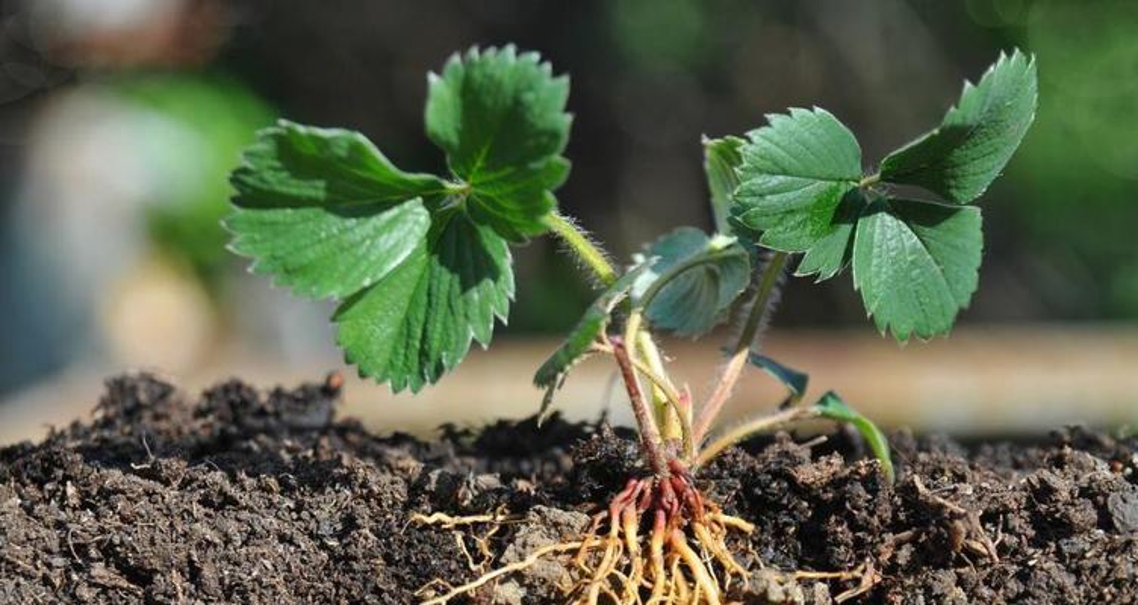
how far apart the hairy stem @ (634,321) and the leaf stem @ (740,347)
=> I'd say 3.0 centimeters.
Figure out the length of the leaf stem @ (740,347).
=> Roughly 4.4 centimeters.
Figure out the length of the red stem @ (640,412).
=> It's about 2.9 centimeters long.
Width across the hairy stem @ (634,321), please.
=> I'd say 0.3 centimeters.
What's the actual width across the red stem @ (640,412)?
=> That'd be about 0.3 centimeters.
